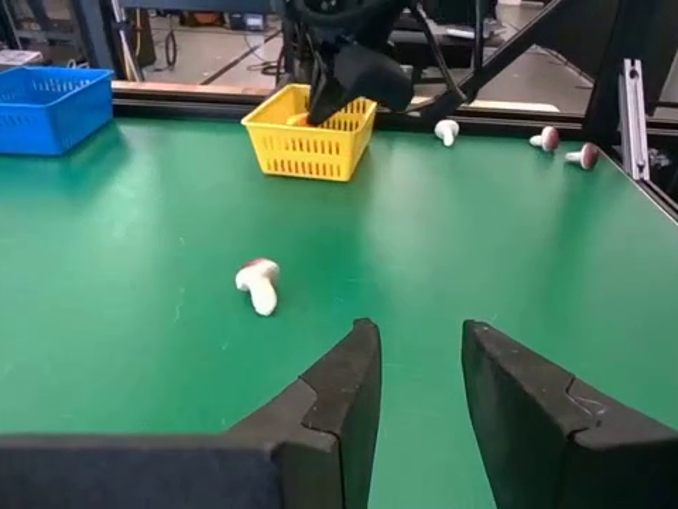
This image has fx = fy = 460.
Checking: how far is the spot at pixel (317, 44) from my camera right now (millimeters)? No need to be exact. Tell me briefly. That's 396 mm.
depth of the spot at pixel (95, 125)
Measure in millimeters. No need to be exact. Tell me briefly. Looks like 560 mm.
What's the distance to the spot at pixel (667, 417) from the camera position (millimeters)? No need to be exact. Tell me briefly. The depth is 229 mm.
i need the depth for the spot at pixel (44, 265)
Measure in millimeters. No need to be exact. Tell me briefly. It's roughly 345 mm from the lens.
